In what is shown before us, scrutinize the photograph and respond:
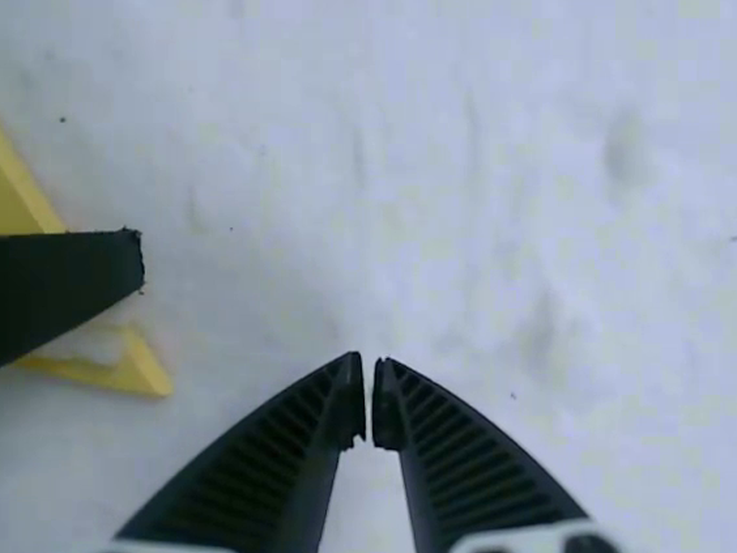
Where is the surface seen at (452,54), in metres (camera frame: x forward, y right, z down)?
(0.130, 0.019, -0.049)

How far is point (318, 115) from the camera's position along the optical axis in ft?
0.429

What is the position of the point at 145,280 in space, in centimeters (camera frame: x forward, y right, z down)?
(13.4, -4.9, 0.1)

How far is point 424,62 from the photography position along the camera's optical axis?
130mm

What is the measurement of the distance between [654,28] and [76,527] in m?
0.174

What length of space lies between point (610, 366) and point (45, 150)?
0.444ft

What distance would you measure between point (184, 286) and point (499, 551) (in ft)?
0.290

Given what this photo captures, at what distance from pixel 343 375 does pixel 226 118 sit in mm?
61

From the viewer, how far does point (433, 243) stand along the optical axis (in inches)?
5.27

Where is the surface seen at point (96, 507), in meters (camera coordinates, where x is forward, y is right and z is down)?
(0.139, -0.063, 0.053)

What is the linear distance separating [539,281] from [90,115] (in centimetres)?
10.5

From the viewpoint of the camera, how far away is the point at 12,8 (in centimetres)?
12.8

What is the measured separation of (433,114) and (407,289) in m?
0.040

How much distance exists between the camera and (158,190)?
13.2 centimetres

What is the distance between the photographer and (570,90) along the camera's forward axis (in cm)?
13.1

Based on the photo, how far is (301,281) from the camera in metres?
0.134

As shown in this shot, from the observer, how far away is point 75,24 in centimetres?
12.8

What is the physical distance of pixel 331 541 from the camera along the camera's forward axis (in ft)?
0.462
